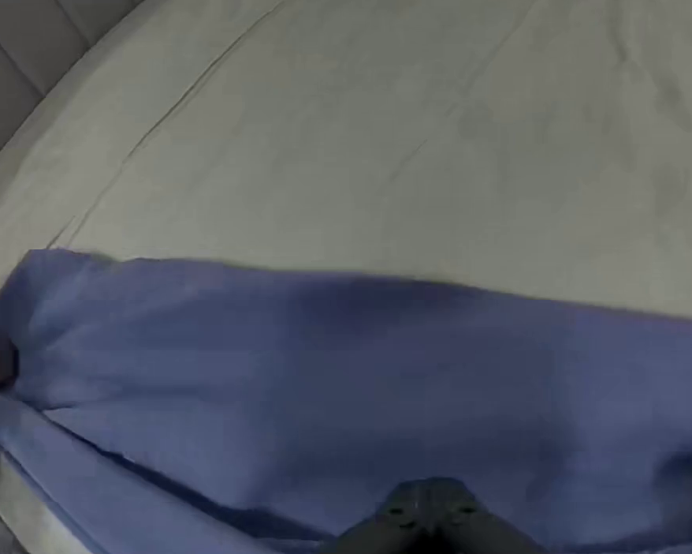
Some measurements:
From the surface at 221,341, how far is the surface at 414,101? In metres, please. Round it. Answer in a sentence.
The Euclidean distance from the surface at 221,341 to the surface at 414,101 measures 0.18 m.
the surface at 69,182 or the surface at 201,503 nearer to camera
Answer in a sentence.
Of the surface at 201,503 and the surface at 69,182, the one nearer the lens is the surface at 201,503.
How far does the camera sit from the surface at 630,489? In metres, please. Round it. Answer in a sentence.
From where the picture was taken, the surface at 630,489 is about 0.12 m away.
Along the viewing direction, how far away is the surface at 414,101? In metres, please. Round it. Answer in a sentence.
From the lens, the surface at 414,101 is about 0.27 m away.
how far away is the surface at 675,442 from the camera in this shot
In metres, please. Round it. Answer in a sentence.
Looking through the camera, the surface at 675,442 is about 0.12 m away.
